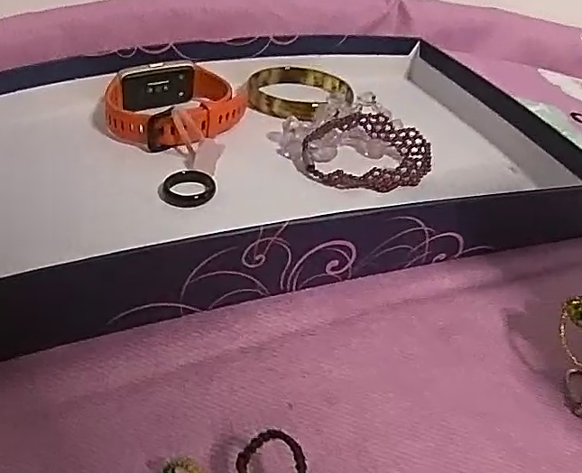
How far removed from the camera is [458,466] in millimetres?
140

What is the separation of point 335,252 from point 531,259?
3.77 inches

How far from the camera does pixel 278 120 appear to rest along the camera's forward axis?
29.5 centimetres

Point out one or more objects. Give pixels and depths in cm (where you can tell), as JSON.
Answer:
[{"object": "amber bangle", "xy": [299, 89]}, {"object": "purple beaded bracelet", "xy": [371, 153]}, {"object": "black ring", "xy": [190, 190]}, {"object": "dark purple tray", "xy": [208, 297], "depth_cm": 17.6}, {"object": "orange watch", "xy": [163, 104]}]

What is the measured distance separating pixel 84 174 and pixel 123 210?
3.6cm

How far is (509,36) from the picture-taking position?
47.7 cm

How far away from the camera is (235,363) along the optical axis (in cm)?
16.3

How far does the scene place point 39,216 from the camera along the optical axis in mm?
212

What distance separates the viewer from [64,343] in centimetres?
16.1

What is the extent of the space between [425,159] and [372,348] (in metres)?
0.121

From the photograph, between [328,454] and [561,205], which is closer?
[328,454]

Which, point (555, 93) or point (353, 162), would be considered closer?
point (353, 162)

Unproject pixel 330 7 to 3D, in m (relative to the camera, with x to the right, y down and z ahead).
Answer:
(0.029, -0.179, 0.405)

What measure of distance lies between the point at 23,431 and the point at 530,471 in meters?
0.147

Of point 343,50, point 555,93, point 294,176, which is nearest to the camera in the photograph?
point 294,176

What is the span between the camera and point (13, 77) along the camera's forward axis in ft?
0.899

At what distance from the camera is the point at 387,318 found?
7.29 inches

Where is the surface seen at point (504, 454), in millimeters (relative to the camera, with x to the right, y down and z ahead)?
(63, 61, 144)
